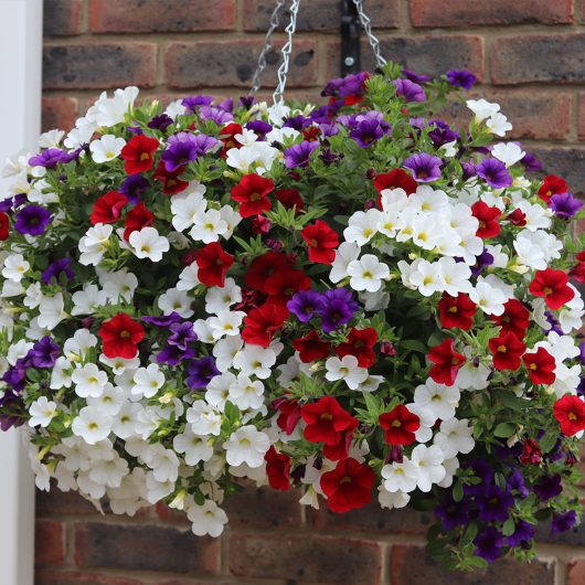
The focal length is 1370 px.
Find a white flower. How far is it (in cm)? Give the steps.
Position in the image: (436, 400)
Edge pixels: (414, 391), (454, 406)
Span in pixels = √((454 − 414)² + (406 − 391)²) = 43 px
Physical span ≈ 4.0 cm
Distance = focal length × physical span ÷ span in pixels = 1370 × 4.0 ÷ 43 = 127.4 cm
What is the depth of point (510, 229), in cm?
139.2
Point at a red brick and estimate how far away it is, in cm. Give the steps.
Position in the image: (419, 53)
Edge pixels: (327, 55), (482, 52)
Span in pixels = √((482 − 327)² + (55 − 52)²) = 155 px
Physical span ≈ 20.1 cm
Distance = focal length × physical span ÷ span in pixels = 1370 × 20.1 ÷ 155 = 177.7 cm
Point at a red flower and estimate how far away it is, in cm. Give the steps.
Position in the image: (348, 486)
Edge pixels: (329, 509), (368, 465)
Span in pixels = √((368 − 329)² + (509 − 465)²) = 59 px
Physical span ≈ 5.5 cm
Distance = focal length × physical span ÷ span in pixels = 1370 × 5.5 ÷ 59 = 127.7 cm
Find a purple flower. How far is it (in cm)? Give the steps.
Position in the image: (52, 158)
Edge pixels: (29, 162), (76, 153)
Span in pixels = √((76 − 29)² + (162 − 153)²) = 48 px
Physical span ≈ 5.0 cm
Distance = focal length × physical span ÷ span in pixels = 1370 × 5.0 ÷ 48 = 142.7 cm
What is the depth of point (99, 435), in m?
1.292
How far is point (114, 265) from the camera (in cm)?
135.0
